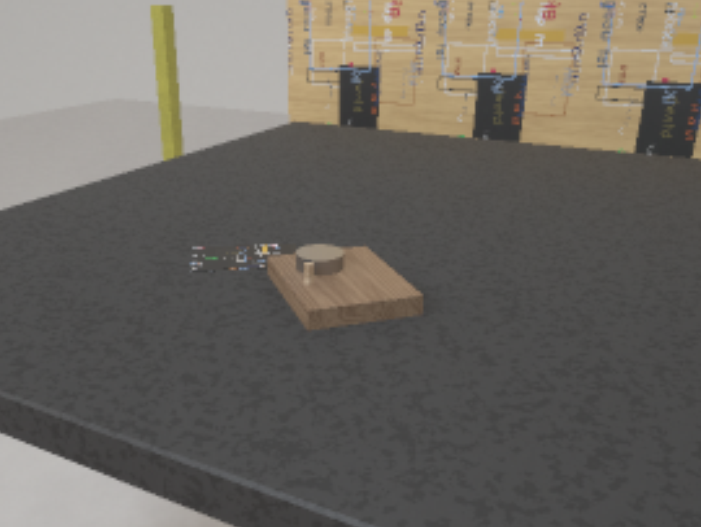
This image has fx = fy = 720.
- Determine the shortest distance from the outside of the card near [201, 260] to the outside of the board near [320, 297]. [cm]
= 0.7
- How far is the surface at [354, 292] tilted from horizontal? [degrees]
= 2
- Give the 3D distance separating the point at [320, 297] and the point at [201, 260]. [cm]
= 14.2
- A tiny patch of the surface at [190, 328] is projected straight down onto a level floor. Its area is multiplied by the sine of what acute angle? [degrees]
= 90
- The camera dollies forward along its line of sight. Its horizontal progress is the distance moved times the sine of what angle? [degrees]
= 69
